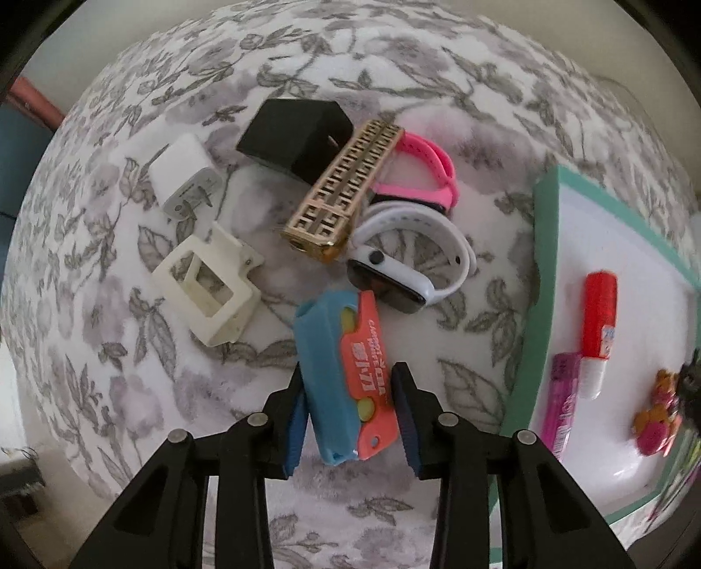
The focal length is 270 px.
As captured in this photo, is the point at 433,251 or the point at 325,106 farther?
the point at 433,251

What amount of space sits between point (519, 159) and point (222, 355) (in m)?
0.209

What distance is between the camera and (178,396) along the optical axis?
13.1cm

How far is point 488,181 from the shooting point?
133mm

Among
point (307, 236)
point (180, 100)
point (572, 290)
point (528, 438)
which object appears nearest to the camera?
point (528, 438)

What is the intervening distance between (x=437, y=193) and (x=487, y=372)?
0.308 ft

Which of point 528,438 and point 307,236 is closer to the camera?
point 528,438

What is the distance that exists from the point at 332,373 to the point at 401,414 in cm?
3.1

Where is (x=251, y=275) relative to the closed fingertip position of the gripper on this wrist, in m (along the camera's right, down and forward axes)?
(-0.052, -0.048, 0.005)

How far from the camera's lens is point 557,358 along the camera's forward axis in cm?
11.4

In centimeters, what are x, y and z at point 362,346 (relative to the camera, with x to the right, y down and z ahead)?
(0.5, 1.8, 10.5)

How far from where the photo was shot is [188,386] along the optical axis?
0.132 m

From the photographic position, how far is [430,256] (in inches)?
5.18

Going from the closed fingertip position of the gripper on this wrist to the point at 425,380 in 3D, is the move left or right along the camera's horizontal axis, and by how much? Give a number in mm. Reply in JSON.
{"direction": "right", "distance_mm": 38}

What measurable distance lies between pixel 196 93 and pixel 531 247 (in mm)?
263

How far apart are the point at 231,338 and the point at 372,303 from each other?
0.072m

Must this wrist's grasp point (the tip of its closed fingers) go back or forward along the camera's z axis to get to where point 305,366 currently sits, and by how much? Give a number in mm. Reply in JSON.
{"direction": "back", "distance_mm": 31}

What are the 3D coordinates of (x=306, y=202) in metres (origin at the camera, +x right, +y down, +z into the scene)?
(-0.017, -0.038, 0.100)

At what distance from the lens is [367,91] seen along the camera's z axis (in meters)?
0.139

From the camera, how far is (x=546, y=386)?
116 mm

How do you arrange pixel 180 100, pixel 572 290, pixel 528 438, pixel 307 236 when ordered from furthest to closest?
pixel 180 100, pixel 572 290, pixel 307 236, pixel 528 438

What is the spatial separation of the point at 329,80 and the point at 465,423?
21.7 cm

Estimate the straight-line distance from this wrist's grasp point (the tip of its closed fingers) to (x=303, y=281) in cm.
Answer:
5.0

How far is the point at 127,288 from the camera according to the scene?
14.0cm

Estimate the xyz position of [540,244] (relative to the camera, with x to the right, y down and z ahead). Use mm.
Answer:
(103, -30, 116)

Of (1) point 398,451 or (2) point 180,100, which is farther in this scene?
(2) point 180,100

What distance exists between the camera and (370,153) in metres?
0.107
